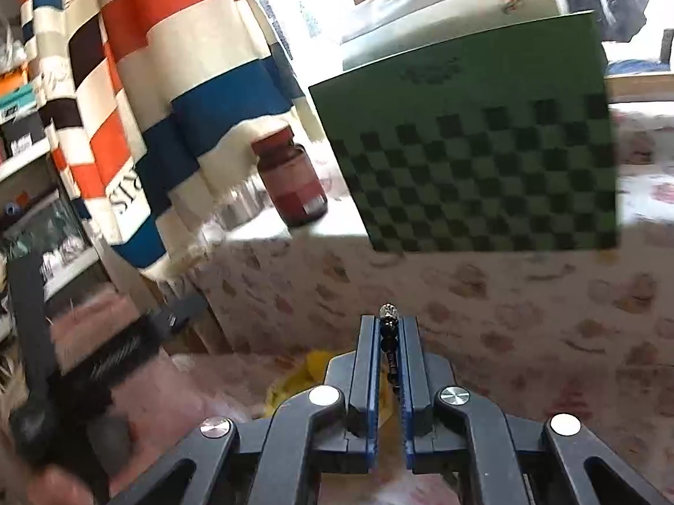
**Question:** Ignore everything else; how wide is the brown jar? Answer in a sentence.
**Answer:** That'd be about 5.4 centimeters.

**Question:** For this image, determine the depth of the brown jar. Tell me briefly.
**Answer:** Looks like 34.3 centimeters.

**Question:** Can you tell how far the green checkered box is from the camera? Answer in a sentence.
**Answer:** Its depth is about 18.4 centimeters.

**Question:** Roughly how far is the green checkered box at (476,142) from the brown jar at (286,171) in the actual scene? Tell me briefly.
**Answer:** Somewhere around 21.9 centimeters.

